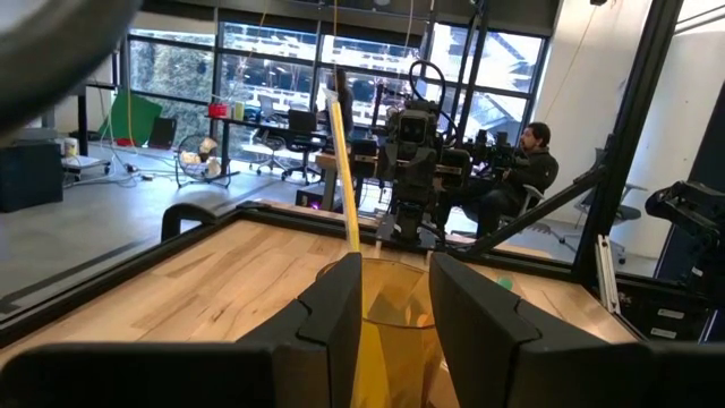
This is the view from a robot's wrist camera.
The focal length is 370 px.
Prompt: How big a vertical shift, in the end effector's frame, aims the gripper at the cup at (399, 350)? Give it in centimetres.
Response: down by 8.6 centimetres

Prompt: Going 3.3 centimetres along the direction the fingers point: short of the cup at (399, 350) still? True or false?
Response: true

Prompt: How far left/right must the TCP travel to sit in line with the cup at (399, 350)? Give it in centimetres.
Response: right by 0.8 centimetres

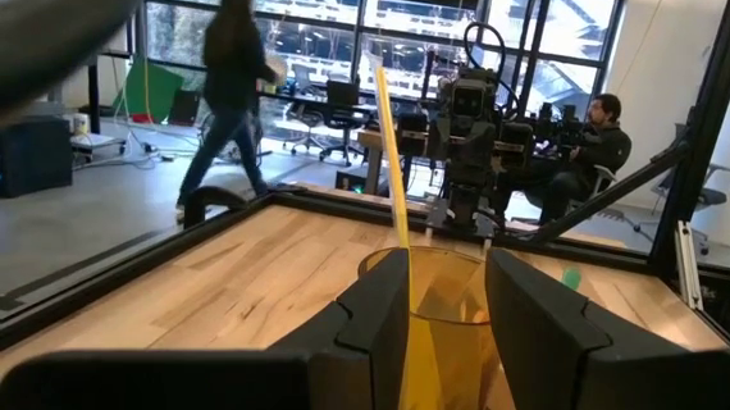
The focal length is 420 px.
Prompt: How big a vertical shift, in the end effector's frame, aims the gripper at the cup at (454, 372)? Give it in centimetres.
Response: down by 9.5 centimetres

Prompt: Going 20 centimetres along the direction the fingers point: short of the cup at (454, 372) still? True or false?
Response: false

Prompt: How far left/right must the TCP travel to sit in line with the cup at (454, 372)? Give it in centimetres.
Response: right by 1.0 centimetres

